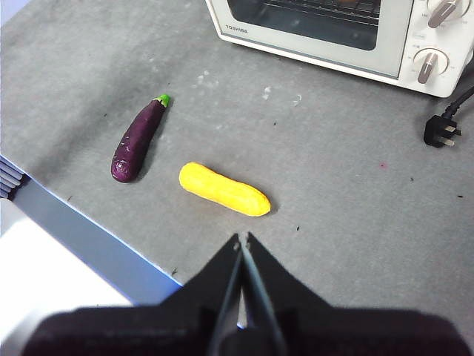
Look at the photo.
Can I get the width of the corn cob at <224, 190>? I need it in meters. 0.036 m.
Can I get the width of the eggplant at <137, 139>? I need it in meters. 0.037 m.
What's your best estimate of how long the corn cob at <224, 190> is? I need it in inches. 5.1 in.
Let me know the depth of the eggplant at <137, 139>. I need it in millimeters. 486 mm.
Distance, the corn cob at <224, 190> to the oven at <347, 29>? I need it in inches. 9.8 in.
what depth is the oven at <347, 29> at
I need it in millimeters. 412 mm.
